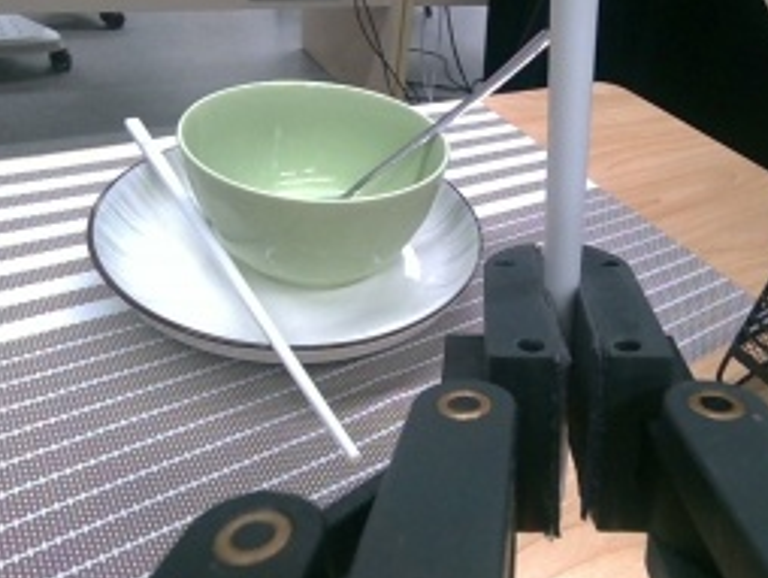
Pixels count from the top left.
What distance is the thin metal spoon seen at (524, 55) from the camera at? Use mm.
roughly 323 millimeters

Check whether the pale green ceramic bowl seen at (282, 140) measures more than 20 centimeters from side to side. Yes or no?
no

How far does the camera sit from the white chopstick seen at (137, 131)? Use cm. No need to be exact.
roughly 34 centimeters

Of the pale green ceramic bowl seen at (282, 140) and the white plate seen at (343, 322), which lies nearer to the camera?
the white plate

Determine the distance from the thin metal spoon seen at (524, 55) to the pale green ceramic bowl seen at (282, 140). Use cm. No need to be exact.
roughly 13 centimeters

